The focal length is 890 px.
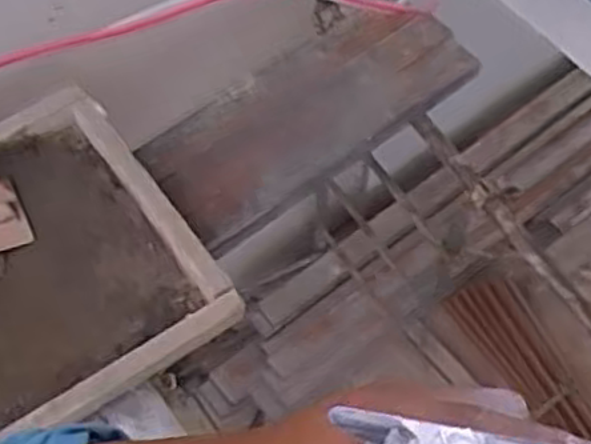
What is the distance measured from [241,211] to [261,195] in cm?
5.7

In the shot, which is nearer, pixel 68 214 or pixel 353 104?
pixel 68 214

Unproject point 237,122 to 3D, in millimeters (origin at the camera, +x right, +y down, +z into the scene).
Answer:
(-127, -218, 1954)

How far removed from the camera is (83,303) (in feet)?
5.380

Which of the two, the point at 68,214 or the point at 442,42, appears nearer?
the point at 68,214

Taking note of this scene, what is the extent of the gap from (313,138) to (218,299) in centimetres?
54.4

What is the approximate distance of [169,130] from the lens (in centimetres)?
190.1

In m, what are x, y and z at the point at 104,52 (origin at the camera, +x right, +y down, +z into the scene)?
(-0.431, -0.381, 2.006)

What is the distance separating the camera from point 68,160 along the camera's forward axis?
5.792 feet

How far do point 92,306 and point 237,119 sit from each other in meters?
0.553

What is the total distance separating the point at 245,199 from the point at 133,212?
239 millimetres

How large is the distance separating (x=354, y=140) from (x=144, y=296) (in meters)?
0.613

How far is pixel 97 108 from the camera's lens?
1759 mm

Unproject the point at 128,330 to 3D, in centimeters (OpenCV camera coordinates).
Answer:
(-29.9, 19.3, 158.7)

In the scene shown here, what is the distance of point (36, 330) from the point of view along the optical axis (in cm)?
159.8

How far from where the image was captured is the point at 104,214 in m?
1.731

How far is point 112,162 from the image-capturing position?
5.755ft

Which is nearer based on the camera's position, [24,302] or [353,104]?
[24,302]

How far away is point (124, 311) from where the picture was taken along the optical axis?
1.627 metres

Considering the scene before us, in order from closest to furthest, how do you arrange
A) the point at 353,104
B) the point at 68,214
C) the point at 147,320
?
the point at 147,320
the point at 68,214
the point at 353,104

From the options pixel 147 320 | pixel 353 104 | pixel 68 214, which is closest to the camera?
pixel 147 320

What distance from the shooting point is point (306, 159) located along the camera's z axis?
1912mm

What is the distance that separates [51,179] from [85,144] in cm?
10.1
